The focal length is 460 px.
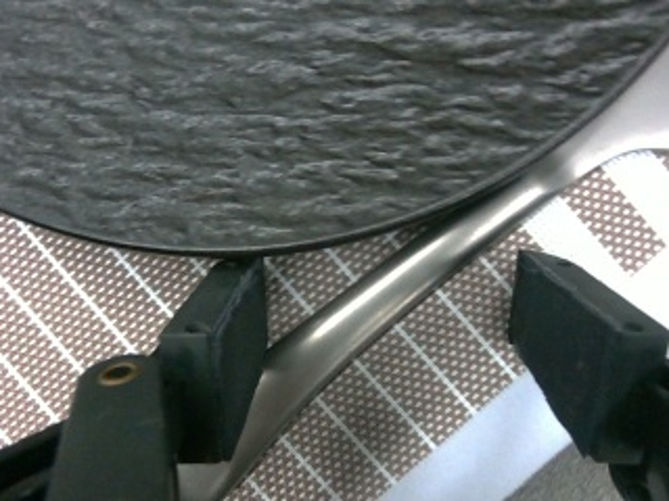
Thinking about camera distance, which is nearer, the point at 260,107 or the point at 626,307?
the point at 626,307

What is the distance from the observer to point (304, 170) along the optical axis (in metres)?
0.090

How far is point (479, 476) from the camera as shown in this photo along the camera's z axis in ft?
0.357

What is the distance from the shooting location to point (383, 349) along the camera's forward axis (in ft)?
0.357

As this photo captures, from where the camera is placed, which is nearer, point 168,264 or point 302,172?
point 302,172

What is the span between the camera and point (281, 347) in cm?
10.8

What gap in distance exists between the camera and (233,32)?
3.77 inches

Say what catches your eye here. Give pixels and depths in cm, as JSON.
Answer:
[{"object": "silver knife", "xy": [580, 157], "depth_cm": 10.3}]

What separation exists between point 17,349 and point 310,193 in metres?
0.085

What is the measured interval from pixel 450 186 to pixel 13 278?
0.105 m

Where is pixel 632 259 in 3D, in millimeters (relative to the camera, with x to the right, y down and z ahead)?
(71, 2, 105)

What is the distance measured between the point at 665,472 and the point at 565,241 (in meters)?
0.057

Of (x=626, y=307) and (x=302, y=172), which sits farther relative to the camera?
(x=302, y=172)

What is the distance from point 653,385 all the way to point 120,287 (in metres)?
0.110

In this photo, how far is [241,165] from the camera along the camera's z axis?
0.299 feet

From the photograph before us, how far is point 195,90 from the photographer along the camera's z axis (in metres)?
0.095

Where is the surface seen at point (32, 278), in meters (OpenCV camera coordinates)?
(-0.073, 0.007, 0.113)

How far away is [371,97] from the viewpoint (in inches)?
3.60
